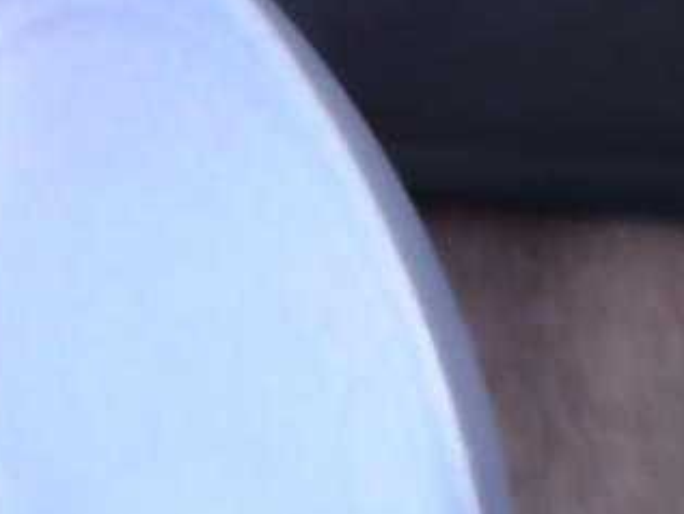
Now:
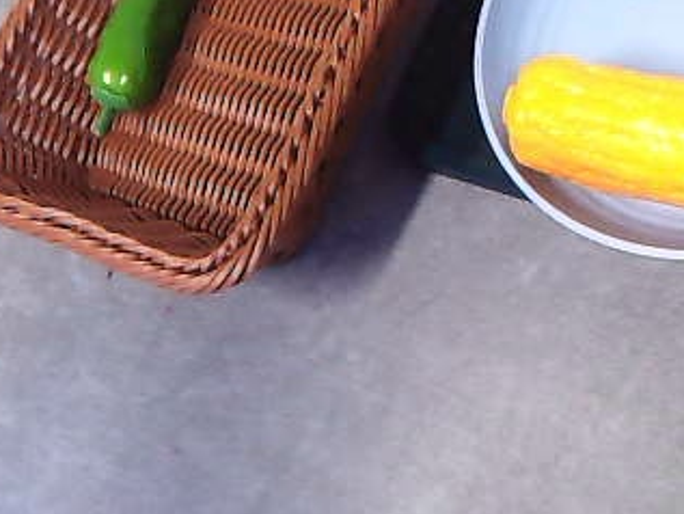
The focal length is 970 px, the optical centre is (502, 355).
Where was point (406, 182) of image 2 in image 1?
hidden
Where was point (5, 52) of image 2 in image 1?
out of view
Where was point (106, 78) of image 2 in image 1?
out of view
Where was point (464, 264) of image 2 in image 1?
hidden
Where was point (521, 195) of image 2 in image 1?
hidden
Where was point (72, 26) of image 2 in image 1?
out of view
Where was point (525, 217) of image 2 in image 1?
hidden
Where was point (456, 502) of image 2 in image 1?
out of view
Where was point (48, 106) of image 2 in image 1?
out of view
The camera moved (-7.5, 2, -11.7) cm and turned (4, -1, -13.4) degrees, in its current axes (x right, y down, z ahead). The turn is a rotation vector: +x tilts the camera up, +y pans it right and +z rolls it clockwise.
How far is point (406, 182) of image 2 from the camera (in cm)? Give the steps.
Match in image 1: hidden, so can't triangulate
Estimated depth: about 42.7 cm
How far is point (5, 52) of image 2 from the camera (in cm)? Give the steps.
Match in image 1: out of view, so can't triangulate
Estimated depth: about 45.3 cm
